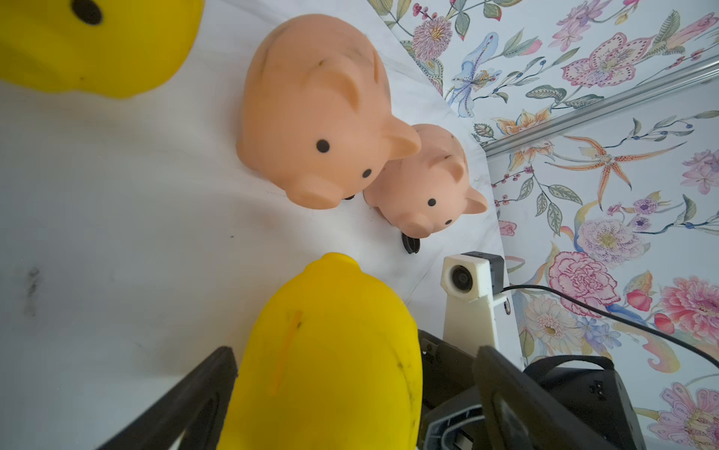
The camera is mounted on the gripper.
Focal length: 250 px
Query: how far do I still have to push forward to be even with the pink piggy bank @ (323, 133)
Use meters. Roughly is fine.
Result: 0.08 meters
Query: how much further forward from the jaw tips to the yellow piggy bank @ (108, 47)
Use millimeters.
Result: 46 millimeters
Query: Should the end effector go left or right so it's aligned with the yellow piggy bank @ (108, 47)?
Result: left
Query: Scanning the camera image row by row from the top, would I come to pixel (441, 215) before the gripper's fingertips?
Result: yes
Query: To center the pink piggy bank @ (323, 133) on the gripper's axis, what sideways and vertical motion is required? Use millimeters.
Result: left 18 millimeters; up 66 millimeters
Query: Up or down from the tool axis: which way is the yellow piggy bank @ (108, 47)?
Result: up
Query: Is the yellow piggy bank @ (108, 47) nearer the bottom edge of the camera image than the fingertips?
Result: no
